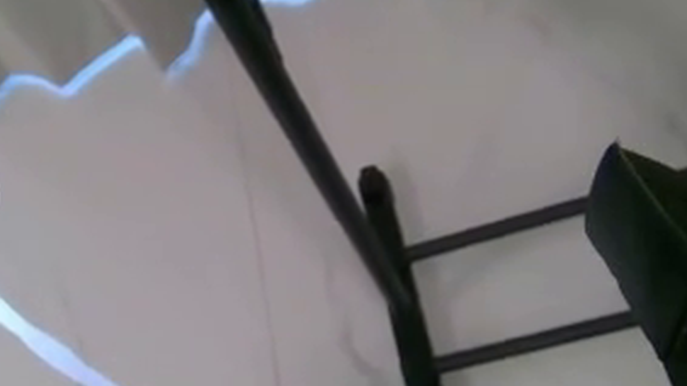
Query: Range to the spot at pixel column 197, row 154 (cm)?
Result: 114.7
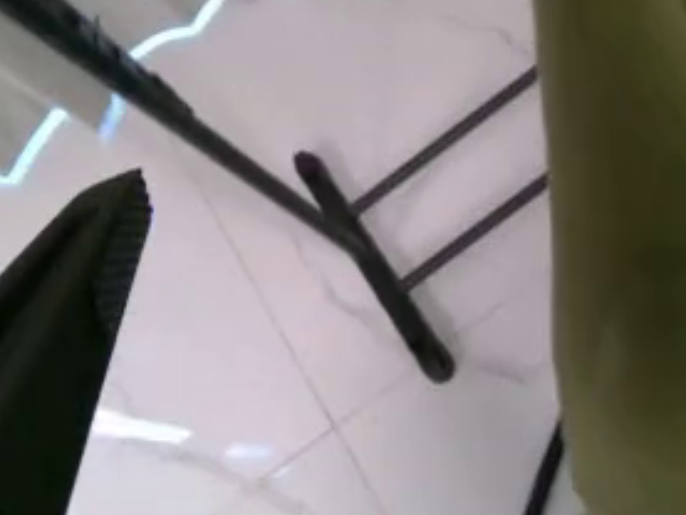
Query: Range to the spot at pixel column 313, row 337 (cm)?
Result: 115.5
